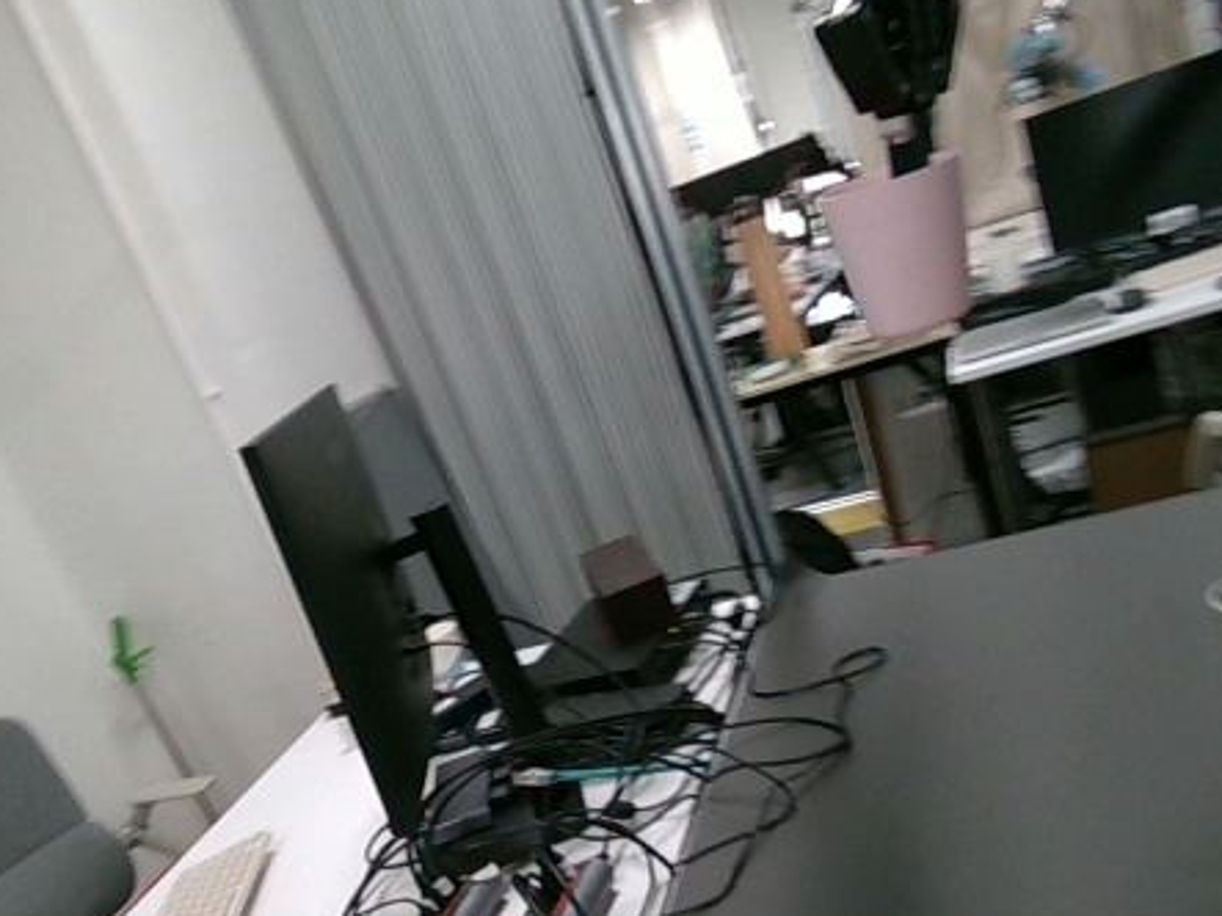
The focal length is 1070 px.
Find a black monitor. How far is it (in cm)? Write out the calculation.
Location: (1190, 133)
Opposite edges: (1139, 77), (1183, 205)
Size in pixels = √((1183 − 1139)² + (205 − 77)²) = 135 px
True size ≈ 30.5 cm
Depth = focal length × true size / size in pixels = 1070 × 30.5 / 135 = 241.7 cm
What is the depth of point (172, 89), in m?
2.20
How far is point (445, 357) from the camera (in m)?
2.64
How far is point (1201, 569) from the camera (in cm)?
105.8
